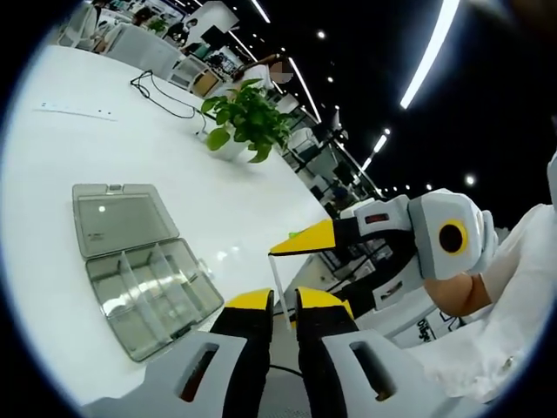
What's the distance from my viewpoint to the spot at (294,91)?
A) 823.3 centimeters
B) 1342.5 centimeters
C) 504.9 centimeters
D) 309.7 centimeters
C) 504.9 centimeters
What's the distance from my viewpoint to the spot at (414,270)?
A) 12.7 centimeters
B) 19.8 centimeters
A) 12.7 centimeters
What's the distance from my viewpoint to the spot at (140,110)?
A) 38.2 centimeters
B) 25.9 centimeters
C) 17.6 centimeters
A) 38.2 centimeters
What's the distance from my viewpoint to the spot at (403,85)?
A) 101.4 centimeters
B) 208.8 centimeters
B) 208.8 centimeters
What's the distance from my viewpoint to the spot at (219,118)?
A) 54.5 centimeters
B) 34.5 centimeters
A) 54.5 centimeters
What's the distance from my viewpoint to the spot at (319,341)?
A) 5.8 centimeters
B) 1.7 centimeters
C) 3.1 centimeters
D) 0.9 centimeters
A) 5.8 centimeters
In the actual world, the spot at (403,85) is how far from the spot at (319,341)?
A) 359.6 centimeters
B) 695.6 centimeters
A) 359.6 centimeters
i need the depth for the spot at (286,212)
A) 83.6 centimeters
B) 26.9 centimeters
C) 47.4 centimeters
A) 83.6 centimeters
